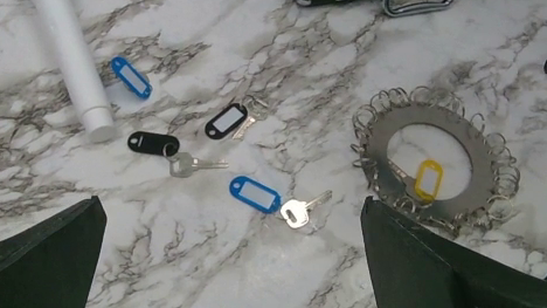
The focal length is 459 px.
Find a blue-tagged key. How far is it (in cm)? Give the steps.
Location: (255, 194)
Edges: (229, 182), (280, 207)
Size in pixels = √((280 - 229)² + (207 - 182)²) = 57 px
Actual size ≈ 5.0 cm
Depth = focal length · actual size / size in pixels = 459 · 5.0 / 57 = 40.3 cm
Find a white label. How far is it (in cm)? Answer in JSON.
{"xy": [226, 118], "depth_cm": 44.8}
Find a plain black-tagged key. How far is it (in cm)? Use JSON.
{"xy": [152, 145], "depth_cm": 42.3}
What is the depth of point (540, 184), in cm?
45.2
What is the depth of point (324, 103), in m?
0.47
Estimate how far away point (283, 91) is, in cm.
47.5
